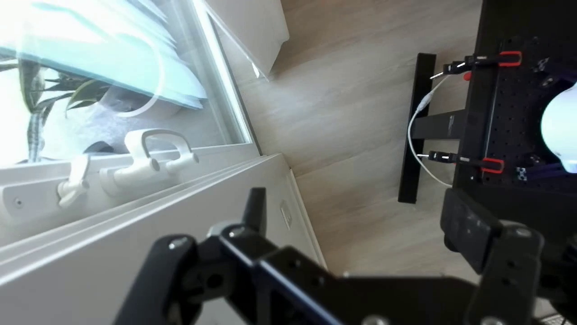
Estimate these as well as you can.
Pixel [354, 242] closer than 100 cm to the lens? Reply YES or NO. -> NO
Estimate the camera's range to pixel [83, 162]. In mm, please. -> 343 mm or so.
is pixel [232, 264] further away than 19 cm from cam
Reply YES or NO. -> NO
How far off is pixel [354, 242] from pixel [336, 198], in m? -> Just about 0.212 m.
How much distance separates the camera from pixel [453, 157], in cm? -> I'd say 70.1 cm.
